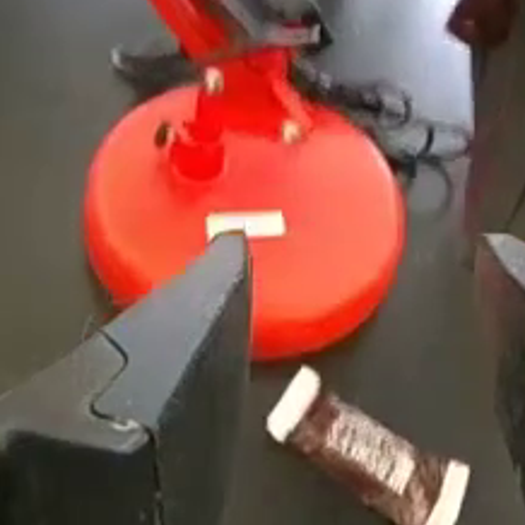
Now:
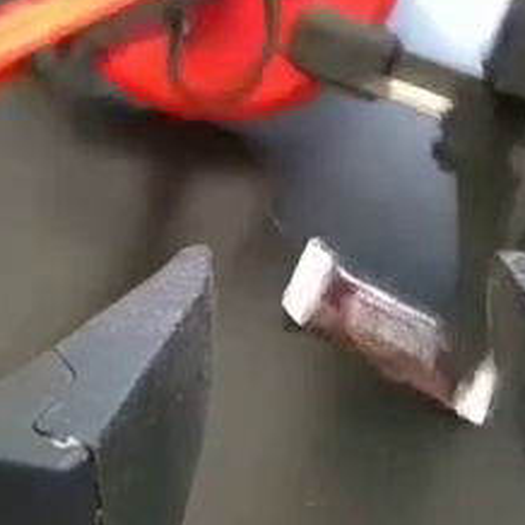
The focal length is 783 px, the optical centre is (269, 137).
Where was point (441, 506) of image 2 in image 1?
out of view
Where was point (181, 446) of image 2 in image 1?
on the gripper
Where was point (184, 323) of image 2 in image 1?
on the gripper
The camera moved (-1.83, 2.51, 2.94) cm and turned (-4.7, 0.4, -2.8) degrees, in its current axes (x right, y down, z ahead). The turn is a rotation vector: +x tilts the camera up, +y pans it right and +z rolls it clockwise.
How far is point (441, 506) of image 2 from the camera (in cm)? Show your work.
Same point in image 1: out of view, so can't triangulate
Estimated depth ≈ 24.4 cm
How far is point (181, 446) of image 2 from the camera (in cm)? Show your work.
Same point in image 1: it moves with the camera, so can't triangulate
Estimated depth ≈ 7.8 cm
